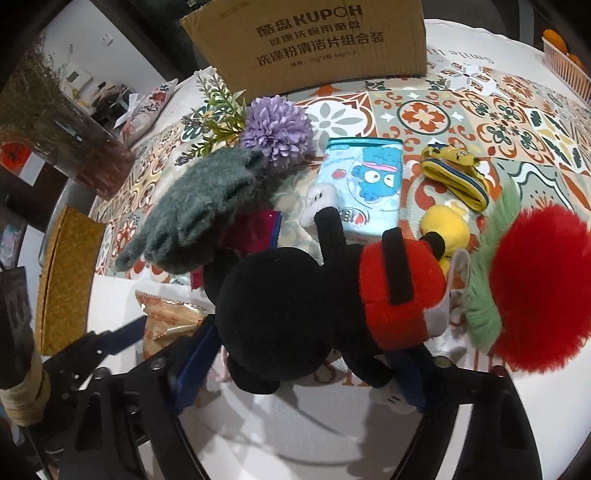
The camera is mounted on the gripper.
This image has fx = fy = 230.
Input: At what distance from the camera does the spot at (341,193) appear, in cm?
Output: 12.0 centimetres.
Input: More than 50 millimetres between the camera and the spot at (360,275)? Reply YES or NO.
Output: YES.
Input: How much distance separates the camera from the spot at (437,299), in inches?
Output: 2.5 inches.
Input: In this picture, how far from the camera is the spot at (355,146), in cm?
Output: 12.9 centimetres.
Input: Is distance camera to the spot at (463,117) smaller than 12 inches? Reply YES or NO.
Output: YES.
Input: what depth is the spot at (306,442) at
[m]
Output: 0.105 metres.
